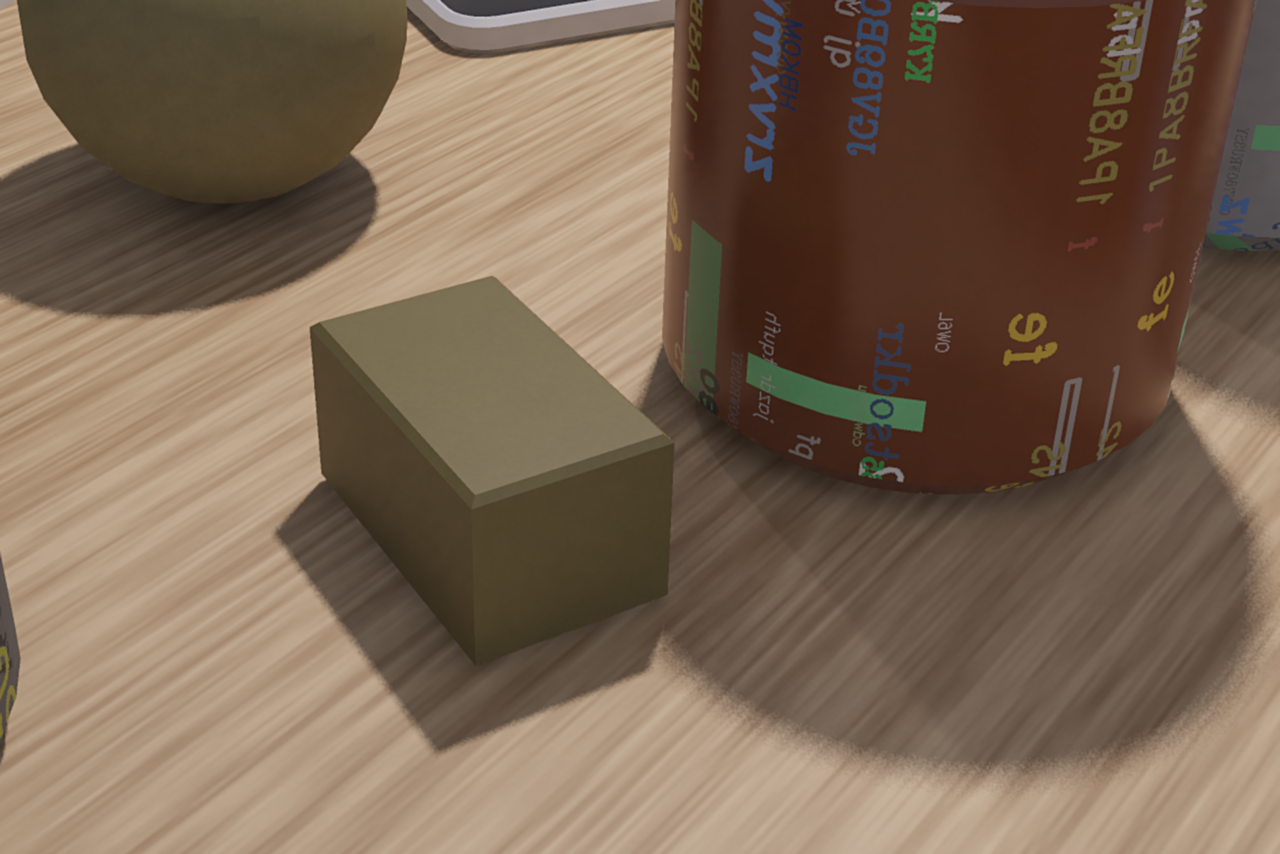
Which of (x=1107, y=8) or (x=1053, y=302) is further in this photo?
(x=1053, y=302)

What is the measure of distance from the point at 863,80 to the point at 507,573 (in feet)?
0.250

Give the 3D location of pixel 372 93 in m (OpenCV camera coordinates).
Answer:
(-0.046, -0.057, 0.328)

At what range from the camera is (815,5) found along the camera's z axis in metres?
0.239

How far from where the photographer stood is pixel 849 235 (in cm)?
25.2

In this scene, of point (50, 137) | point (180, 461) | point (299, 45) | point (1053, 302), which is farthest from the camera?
point (50, 137)

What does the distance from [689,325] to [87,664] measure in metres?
0.098

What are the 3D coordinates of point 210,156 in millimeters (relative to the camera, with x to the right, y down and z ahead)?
(-71, -45, 318)

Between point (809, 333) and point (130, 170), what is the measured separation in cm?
13.0

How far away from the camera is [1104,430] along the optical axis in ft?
0.898

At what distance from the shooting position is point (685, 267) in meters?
0.280

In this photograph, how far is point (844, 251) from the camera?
0.833 ft

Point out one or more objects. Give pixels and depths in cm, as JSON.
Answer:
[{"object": "block", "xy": [492, 465], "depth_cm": 23.5}]

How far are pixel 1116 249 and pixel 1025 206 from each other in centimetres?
1.7

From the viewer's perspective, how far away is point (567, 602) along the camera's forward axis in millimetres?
246

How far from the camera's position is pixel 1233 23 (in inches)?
9.77

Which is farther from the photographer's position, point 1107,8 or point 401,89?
point 401,89

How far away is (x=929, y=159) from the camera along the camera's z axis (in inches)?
9.57
